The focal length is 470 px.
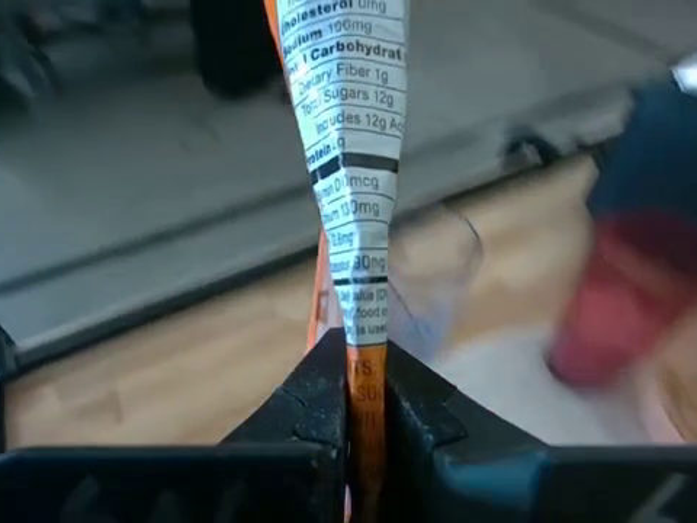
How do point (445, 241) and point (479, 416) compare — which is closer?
point (479, 416)

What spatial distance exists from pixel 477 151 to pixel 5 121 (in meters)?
2.52

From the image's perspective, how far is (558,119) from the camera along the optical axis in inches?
94.72

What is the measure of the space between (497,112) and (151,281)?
73.39 inches

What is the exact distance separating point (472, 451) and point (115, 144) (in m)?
2.60

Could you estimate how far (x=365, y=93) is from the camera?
3.41 inches

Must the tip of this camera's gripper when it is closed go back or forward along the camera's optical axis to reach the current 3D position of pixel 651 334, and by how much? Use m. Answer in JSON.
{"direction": "forward", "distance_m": 0.260}

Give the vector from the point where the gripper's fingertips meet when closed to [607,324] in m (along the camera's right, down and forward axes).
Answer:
(0.196, 0.028, 0.265)

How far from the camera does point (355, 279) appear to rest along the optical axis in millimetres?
85

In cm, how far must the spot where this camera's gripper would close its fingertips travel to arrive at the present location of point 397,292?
28.7

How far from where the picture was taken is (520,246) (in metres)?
0.58

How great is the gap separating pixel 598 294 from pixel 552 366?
0.12 m

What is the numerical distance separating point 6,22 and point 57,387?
9.298ft

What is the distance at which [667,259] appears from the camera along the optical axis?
1.249 feet

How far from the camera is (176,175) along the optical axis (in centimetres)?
209.4

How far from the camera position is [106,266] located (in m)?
1.71

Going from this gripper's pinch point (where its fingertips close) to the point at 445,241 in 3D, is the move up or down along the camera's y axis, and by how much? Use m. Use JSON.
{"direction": "up", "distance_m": 0.044}

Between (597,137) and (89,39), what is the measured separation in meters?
3.13

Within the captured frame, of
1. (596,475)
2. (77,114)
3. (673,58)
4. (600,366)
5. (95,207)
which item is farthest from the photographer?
(673,58)

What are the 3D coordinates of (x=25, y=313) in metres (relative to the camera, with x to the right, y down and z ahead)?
(-1.136, 0.181, 1.553)

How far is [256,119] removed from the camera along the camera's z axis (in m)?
2.41

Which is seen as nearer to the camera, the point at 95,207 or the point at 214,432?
the point at 214,432

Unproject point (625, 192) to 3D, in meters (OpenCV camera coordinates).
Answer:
(0.306, -0.077, 0.546)

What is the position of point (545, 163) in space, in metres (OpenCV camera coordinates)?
(0.271, -0.136, 0.676)

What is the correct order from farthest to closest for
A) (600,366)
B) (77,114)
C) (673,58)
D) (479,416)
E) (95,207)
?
(673,58) → (77,114) → (95,207) → (600,366) → (479,416)

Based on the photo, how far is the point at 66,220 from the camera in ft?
6.22

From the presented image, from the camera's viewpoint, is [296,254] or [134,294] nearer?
[296,254]
